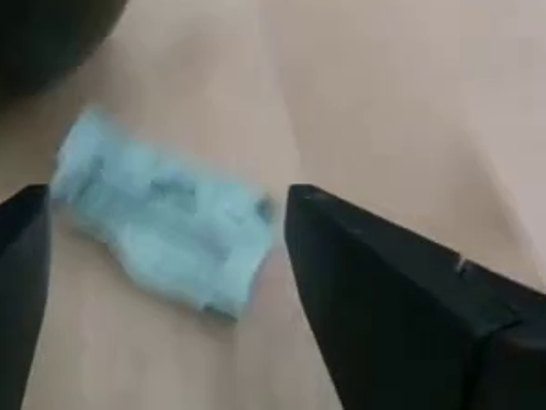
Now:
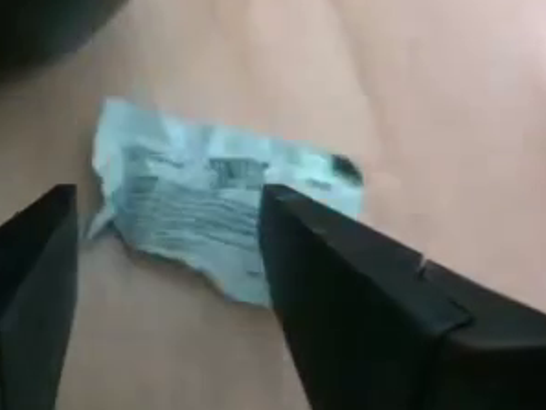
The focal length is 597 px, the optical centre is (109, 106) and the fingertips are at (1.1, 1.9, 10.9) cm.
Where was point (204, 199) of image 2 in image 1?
[155, 216]
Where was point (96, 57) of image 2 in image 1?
[80, 98]
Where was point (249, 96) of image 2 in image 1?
[200, 139]
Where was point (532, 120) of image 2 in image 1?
[446, 170]
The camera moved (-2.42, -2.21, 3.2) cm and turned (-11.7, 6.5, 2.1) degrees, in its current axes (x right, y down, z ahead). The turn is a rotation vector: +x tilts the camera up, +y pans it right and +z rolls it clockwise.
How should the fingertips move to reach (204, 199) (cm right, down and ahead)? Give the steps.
Match in image 1: (155, 216)
Lens distortion: small
Corrected for the turn = (155, 216) rotated by (11.7, -6.5, -2.1) degrees = (88, 92)
Parallax in x = 88 - 204 = -116 px
Pixels from centre = 88 - 109 = -21 px
Depth = (focal length * move right - pixels from centre * move ahead) / parallax = (597 * (-2.42) - (-21) * 3.2) / (-116) = (-1444.74 - (-67.2)) / (-116) = -1377.54 / (-116) = 11.9 cm
Right of the camera = (x - centre x) * depth / focal length = (204 - 109) * 11.9 / 597 = 1.9 cm
Down from the camera = (y - centre y) * depth / focal length = (199 - 106) * 11.9 / 597 = 1.9 cm
From the fingertips = (right, down, depth) - fingertips = (1.9, 1.9, 11.9) - (1.1, 1.9, 10.9) = (0.8, 0.0, 1.0) cm
If I closed now, would that point be between the fingertips? maybe
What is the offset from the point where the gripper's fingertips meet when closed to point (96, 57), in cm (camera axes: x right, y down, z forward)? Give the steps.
Match in image 1: (80, 98)
Lens distortion: small
Corrected for the turn = (80, 98) rotated by (11.7, -6.5, -2.1) degrees = (7, -25)
Parallax in x = 7 - 96 = -89 px
Pixels from centre = 7 - 109 = -102 px
Depth = (focal length * move right - pixels from centre * move ahead) / parallax = (597 * (-2.42) - (-102) * 3.2) / (-89) = (-1444.74 - (-326.4)) / (-89) = -1118.34 / (-89) = 12.6 cm
Right of the camera = (x - centre x) * depth / focal length = (96 - 109) * 12.6 / 597 = -0.3 cm
Down from the camera = (y - centre y) * depth / focal length = (57 - 106) * 12.6 / 597 = -1.0 cm
From the fingertips = (right, down, depth) - fingertips = (-0.3, -1.0, 12.6) - (1.1, 1.9, 10.9) = (-1.4, -2.9, 1.7) cm
If I closed now, would that point be between the fingertips? no
